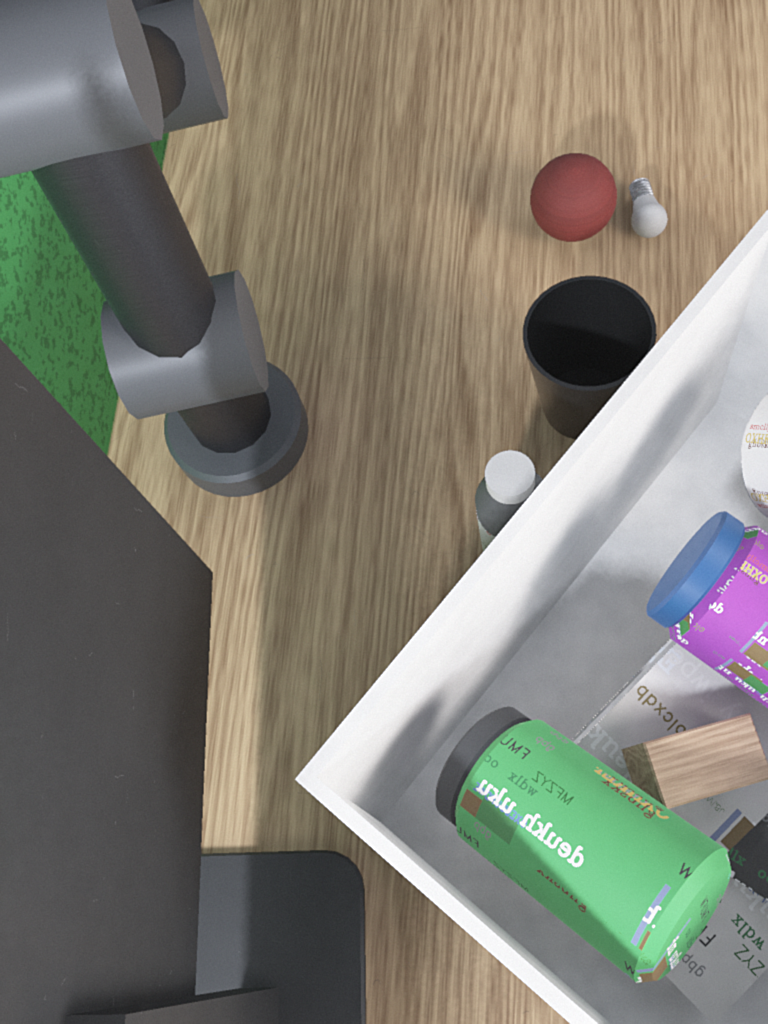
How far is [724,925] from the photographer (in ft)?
2.038

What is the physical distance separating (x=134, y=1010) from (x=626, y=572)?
1.440 ft

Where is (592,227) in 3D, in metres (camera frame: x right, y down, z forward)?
(0.159, -0.217, 0.826)

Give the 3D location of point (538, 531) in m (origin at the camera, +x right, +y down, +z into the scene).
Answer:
(0.083, 0.011, 0.584)

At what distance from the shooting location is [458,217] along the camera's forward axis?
890 millimetres

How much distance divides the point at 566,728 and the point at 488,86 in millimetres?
555

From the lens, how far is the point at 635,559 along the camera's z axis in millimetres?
760

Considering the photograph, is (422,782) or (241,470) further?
(241,470)

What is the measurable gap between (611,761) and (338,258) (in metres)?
0.473

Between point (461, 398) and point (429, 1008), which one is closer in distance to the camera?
point (429, 1008)

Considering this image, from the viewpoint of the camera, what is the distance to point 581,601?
75.4 cm

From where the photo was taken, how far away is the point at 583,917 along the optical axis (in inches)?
20.52

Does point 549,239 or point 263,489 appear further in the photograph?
point 549,239

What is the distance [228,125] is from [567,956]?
0.727 metres

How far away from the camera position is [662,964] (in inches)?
20.38

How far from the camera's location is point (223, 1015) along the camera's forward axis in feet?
1.852

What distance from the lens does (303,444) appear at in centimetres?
82.2
